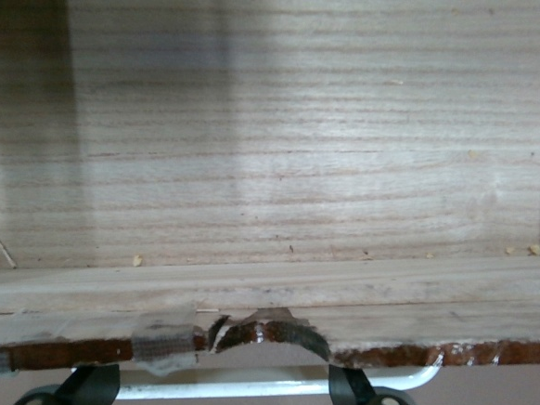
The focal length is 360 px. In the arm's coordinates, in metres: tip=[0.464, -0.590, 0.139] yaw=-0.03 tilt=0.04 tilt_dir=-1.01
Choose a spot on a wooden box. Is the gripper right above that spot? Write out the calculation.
Wooden box: at (186, 178)
Where the gripper would land: (227, 320)
Error right in the image ≈ -0.021 m
Error up in the image ≈ 0.084 m
Image right, in the arm's axes = (cos(yaw), sin(yaw)) = (cos(-0.03), sin(-0.03)) = (1.000, -0.030)
Image up, in the arm's axes = (-sin(yaw), cos(yaw)) = (0.030, 1.000)
Move = error right × image right + error up × image up = -0.021 × (1.000, -0.030) + 0.084 × (0.030, 1.000) = (-0.018, 0.085) m
Target = tip + move = (0.464, -0.590) + (-0.018, 0.085) = (0.446, -0.505) m
Length of the move = √((-0.018)² + 0.085²) = 0.087 m
Lined up (within 0.02 m)? 0.087 ≥ 0.02, so no
